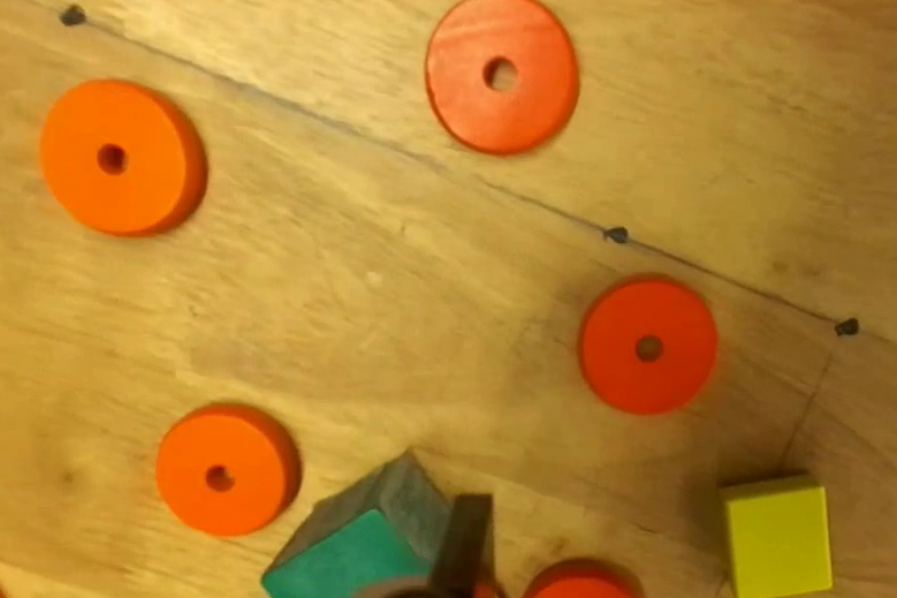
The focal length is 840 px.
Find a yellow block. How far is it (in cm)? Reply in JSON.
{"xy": [780, 539], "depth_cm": 23.0}
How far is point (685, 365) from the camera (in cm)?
22.5
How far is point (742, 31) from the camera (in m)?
0.21
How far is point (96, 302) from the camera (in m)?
0.23
